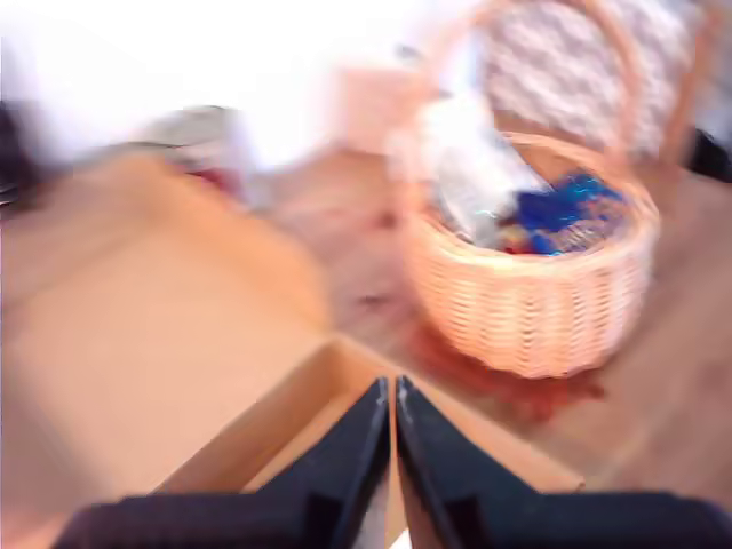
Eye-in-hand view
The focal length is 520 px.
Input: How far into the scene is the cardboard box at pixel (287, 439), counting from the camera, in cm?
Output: 39.8 cm or so.
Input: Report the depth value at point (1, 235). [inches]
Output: 15.1 in, roughly.
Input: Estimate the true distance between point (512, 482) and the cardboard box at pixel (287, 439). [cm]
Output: Roughly 34.2 cm in a straight line.
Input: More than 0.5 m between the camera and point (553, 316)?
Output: no
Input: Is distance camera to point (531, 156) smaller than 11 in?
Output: no
